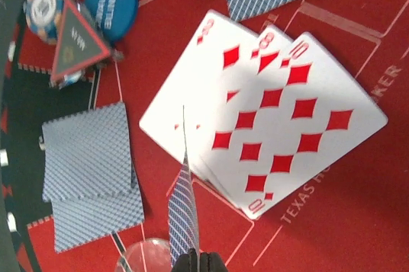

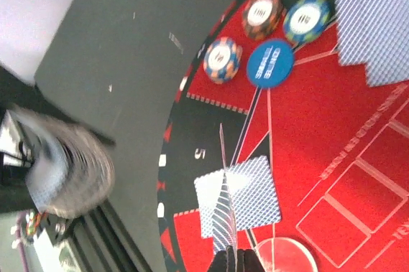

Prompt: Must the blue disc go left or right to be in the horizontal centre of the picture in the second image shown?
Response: left

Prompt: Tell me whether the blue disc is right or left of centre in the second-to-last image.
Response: left

